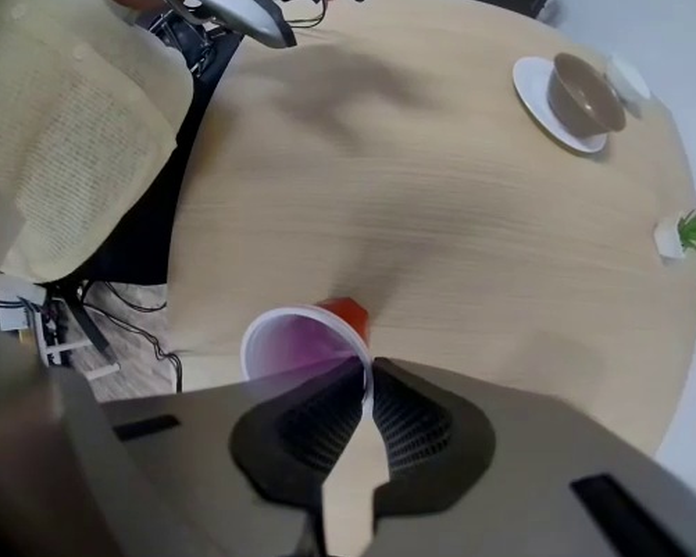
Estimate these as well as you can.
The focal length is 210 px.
Query: How far is the point at (453, 97) away from the point at (524, 310)?
A. 14.1 cm
B. 23.7 cm
C. 8.5 cm
Result: B
Query: How far is the point at (453, 195) away from the point at (252, 196)?
A. 20.4 cm
B. 11.6 cm
Result: A
Query: How far is the point at (228, 379) away from the point at (529, 197)?
A. 38.2 cm
B. 151.2 cm
C. 300.6 cm
D. 76.0 cm
Result: A
Query: Give me the depth of the point at (453, 195).
A. 7.2 cm
B. 16.9 cm
C. 26.0 cm
D. 11.0 cm
Result: B
Query: The point at (524, 310) or the point at (252, 196), which one's closer?
A. the point at (252, 196)
B. the point at (524, 310)
Result: B
Query: distance from camera to the point at (228, 379)?
A. 22.3 cm
B. 14.1 cm
C. 35.2 cm
D. 55.6 cm
Result: A
